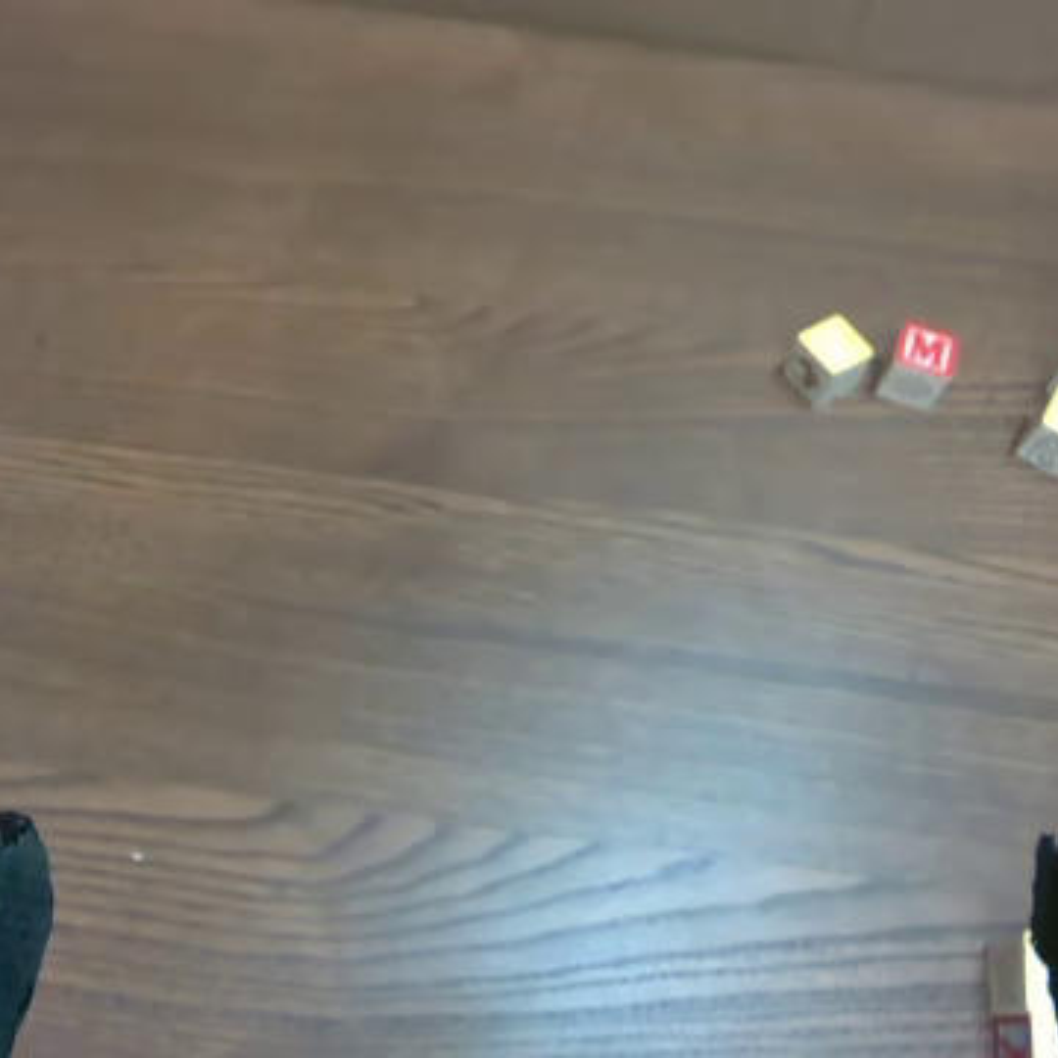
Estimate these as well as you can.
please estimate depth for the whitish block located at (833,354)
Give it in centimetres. The camera is 49.3 cm from the whitish block located at (833,354).
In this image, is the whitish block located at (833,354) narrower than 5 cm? Yes.
